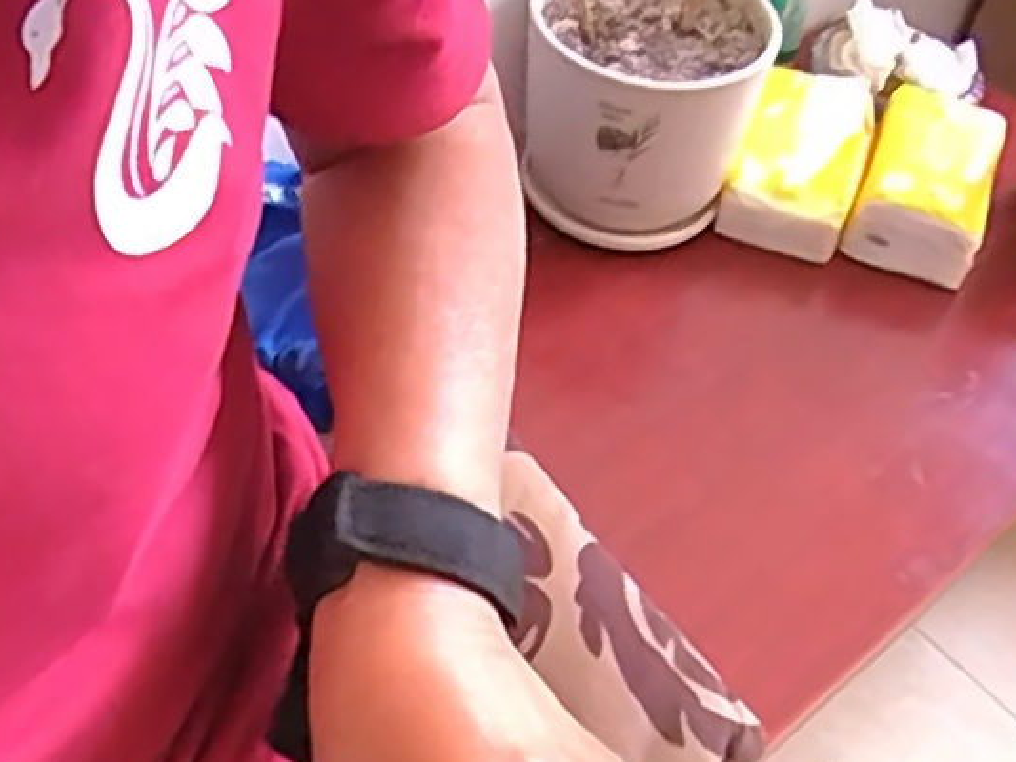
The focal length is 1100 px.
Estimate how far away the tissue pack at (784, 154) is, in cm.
88.6
